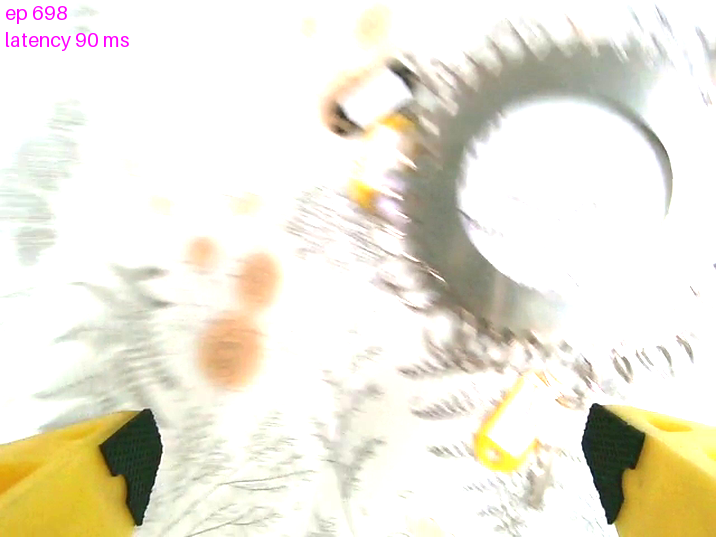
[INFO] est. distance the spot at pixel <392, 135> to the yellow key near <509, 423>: 14.6 centimeters
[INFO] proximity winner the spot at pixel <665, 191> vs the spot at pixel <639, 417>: the spot at pixel <639, 417>
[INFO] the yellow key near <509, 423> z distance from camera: 19.0 centimeters
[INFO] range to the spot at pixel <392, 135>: 21.8 centimeters
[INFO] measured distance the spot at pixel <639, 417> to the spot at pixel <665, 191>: 14.1 centimeters
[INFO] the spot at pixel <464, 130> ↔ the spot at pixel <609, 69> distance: 6.7 centimeters
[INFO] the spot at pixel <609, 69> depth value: 19.3 centimeters
